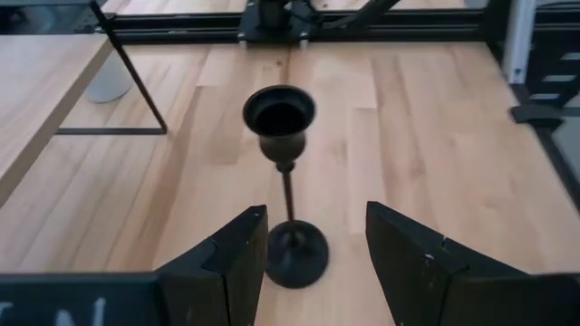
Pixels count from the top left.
Weighing pixel <149, 263> against pixel <243, 134> for camera distance, the nearer is pixel <149, 263>.
Weighing pixel <212, 259> against pixel <553, 267> for camera distance, the nearer is pixel <212, 259>.
Weighing pixel <520, 147> against pixel <89, 264> for camera distance, the nearer is pixel <89, 264>.
In this image, the depth of pixel <17, 153> is roughly 20.4 centimetres.
The segment joining pixel <89, 264> and pixel <553, 267> has a length of 46.6 centimetres.
The Euclidean distance from pixel <212, 259> to pixel <17, 153> measures 22.6 centimetres.
